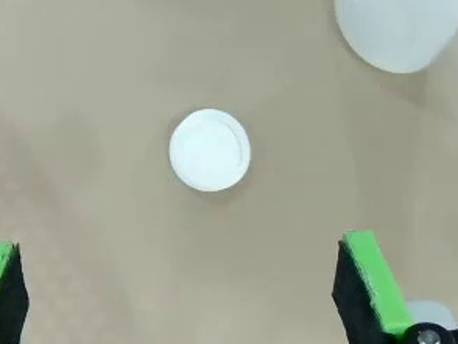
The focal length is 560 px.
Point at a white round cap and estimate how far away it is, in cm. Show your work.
Pixel: (209, 147)
Endpoints: (210, 109), (210, 192)
Size in the image = 192 - 109 = 83 px
Actual size ~ 5.5 cm
Depth = focal length * actual size / size in the image = 560 * 5.5 / 83 = 37.1 cm
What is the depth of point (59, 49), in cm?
36.0
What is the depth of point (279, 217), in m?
0.373
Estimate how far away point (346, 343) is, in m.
0.360
